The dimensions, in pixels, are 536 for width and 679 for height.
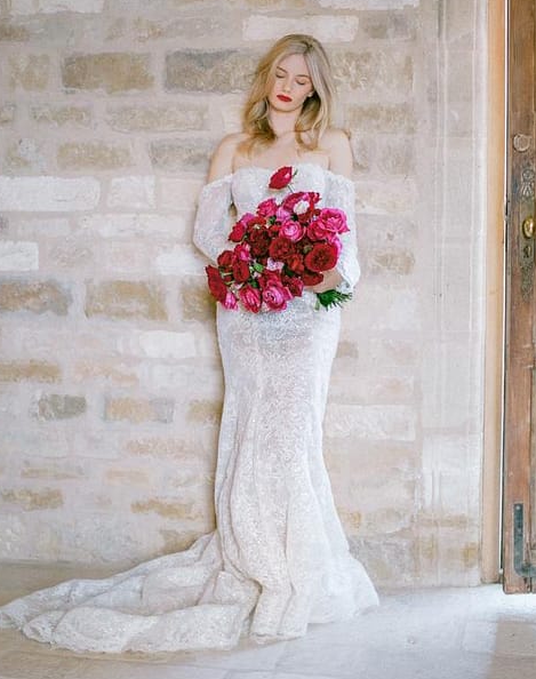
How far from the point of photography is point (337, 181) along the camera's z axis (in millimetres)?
3879

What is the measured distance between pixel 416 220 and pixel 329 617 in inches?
55.4

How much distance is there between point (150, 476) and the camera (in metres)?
4.31

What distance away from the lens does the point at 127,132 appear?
4.17m

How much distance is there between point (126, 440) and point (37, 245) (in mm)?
813

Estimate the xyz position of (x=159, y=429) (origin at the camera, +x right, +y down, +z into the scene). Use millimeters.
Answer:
(-408, 337, 4282)

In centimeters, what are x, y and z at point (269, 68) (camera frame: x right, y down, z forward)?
(0, -95, 393)

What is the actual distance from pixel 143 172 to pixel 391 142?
3.01 feet

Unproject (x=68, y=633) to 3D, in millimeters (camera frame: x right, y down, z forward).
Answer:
(-633, 932, 3627)

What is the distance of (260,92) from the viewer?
13.0 feet

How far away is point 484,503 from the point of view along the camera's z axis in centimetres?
417

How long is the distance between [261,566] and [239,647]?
0.28 metres

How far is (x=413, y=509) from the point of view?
413 cm

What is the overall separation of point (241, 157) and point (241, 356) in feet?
2.31

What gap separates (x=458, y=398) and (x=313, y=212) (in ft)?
3.13

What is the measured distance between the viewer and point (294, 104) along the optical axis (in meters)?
3.92

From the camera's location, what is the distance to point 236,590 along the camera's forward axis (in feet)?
12.6

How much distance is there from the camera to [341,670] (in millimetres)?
3420
